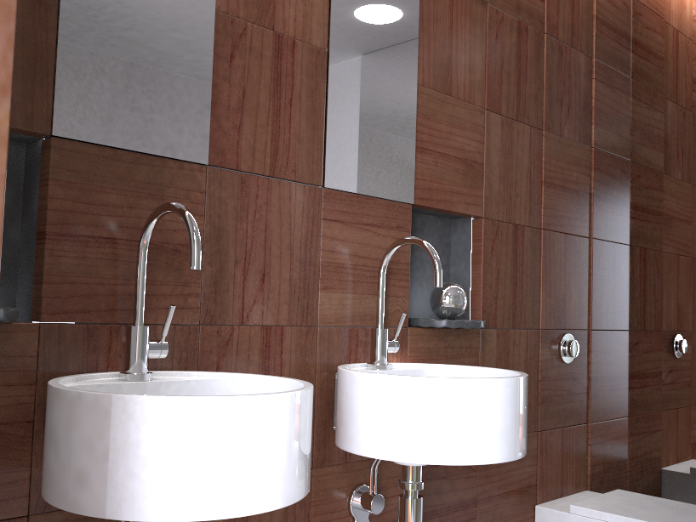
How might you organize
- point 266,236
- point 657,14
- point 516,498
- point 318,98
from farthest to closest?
point 657,14
point 516,498
point 318,98
point 266,236

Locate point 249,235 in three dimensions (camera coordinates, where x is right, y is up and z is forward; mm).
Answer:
(-205, 52, 1578)

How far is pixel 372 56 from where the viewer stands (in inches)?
72.8

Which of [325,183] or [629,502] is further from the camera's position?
[629,502]

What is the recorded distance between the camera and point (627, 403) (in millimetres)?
2770

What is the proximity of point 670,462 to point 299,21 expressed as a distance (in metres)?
2.01

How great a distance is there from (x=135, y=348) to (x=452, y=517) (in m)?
1.11

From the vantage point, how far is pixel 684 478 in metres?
2.62

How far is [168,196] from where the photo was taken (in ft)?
4.73

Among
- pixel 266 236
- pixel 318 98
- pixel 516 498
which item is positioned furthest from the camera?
pixel 516 498

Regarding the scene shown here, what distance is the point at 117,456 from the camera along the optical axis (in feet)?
3.32

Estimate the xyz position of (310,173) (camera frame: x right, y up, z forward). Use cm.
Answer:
(-8, 20, 170)

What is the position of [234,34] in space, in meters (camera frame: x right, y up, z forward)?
(-0.23, 0.47, 1.56)

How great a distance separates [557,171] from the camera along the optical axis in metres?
2.47

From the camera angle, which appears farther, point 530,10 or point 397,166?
point 530,10

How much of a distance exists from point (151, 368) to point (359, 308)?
56cm

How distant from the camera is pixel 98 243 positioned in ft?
4.40

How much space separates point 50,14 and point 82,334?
0.55 m

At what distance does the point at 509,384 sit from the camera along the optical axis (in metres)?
1.51

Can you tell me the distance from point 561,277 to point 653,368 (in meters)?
0.58

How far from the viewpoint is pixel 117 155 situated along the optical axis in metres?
1.37

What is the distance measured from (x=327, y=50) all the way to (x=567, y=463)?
1.56 m
